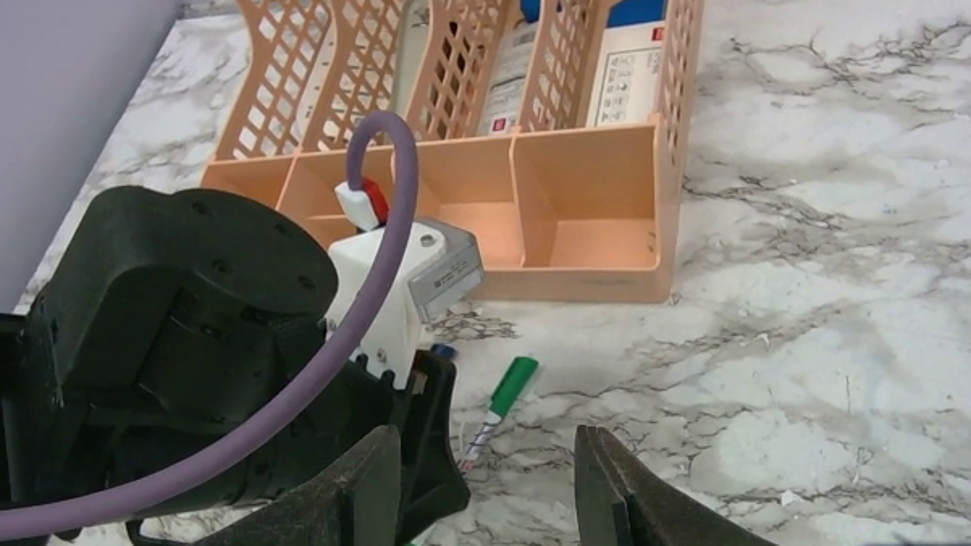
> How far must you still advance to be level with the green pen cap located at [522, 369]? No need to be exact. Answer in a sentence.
Counting only the direction the gripper points, the green pen cap located at [522, 369] is ahead of the jaw tips by 17 cm.
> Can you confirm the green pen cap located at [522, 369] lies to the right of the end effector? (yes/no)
yes
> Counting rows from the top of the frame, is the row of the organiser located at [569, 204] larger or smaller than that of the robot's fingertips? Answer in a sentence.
The row number is smaller for the organiser located at [569, 204].
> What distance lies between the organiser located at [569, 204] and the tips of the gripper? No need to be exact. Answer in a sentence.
The organiser located at [569, 204] sits 30 cm from the gripper's fingertips.
